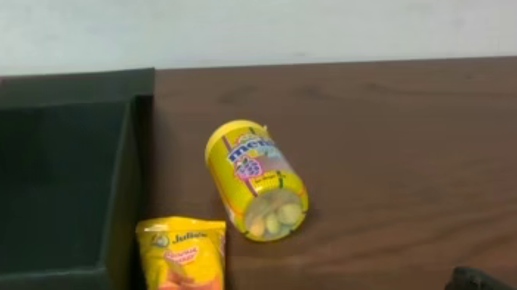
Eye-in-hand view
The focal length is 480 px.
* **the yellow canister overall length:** 9.4 centimetres
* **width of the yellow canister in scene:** 5.1 centimetres
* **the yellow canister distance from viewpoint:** 31.3 centimetres
